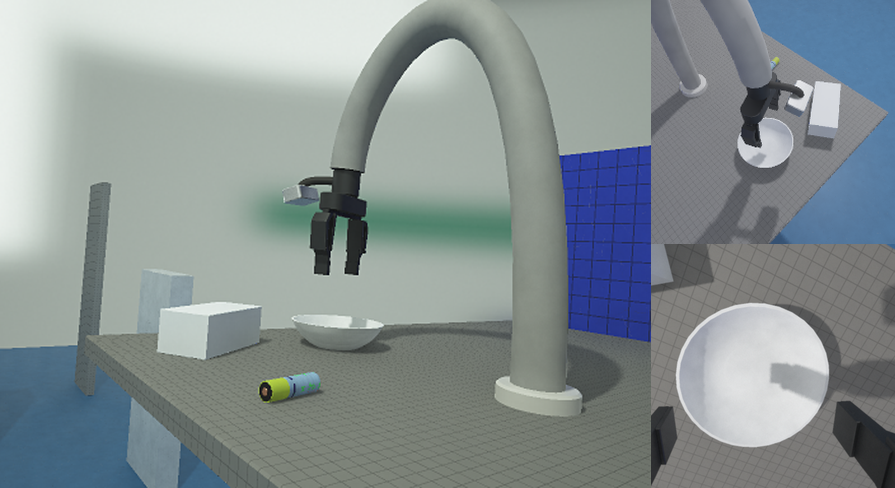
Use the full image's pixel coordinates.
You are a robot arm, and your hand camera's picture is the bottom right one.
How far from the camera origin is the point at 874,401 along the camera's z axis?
0.28m

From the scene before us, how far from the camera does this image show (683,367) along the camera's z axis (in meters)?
0.19

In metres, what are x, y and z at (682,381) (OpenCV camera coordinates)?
(-0.091, 0.016, 0.196)

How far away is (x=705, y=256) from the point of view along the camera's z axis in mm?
200

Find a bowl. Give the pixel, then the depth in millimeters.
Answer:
(752, 374), 241 millimeters

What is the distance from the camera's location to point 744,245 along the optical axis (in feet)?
0.67

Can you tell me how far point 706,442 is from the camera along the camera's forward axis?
0.26 m

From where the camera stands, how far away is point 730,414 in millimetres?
238

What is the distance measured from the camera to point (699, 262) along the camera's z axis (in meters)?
0.20

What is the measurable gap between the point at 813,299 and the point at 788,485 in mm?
257

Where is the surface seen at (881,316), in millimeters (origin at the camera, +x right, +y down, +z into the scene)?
(120, -56, 250)

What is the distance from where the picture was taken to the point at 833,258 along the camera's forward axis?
0.22 m

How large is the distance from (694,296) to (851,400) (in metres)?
0.23
